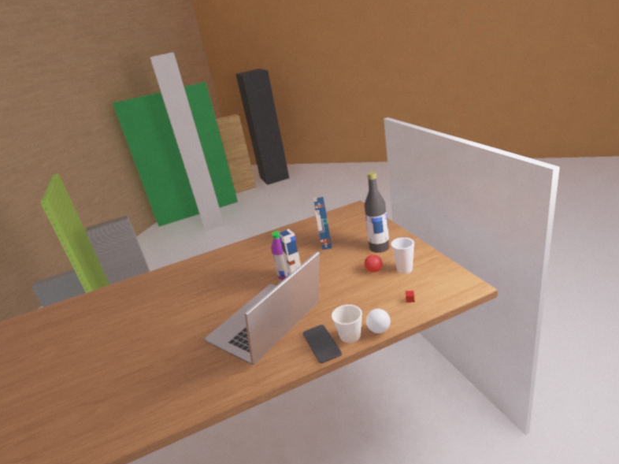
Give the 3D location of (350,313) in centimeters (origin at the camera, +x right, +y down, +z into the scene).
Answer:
(11.7, 23.7, 124.2)

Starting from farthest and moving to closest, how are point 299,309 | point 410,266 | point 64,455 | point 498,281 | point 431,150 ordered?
point 431,150
point 498,281
point 410,266
point 299,309
point 64,455

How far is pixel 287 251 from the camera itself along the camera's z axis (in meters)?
1.409

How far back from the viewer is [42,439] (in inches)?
42.98

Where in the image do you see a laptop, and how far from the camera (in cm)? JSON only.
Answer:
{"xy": [269, 314], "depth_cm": 117.1}

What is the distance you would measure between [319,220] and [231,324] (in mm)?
514

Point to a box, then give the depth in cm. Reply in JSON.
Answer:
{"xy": [322, 223], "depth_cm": 163.0}

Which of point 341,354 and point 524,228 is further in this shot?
point 524,228

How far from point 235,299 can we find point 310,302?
29.2 centimetres

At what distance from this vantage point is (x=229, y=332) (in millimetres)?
1318

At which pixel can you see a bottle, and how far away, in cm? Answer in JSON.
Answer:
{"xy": [376, 217], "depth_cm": 153.0}

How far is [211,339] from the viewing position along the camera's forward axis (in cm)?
130.3

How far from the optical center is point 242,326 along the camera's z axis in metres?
1.335

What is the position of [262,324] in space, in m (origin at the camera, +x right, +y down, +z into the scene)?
(-0.126, 0.248, 1.157)

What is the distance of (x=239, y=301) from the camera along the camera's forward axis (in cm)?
147.6

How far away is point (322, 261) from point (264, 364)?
1.715 feet

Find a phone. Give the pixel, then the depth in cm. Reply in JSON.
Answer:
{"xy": [322, 343], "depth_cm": 121.4}

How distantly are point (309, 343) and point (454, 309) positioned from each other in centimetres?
43.3

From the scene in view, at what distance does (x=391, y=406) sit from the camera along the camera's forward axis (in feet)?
6.322

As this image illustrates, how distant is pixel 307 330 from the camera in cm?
127.4

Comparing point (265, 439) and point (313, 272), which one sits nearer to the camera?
point (313, 272)
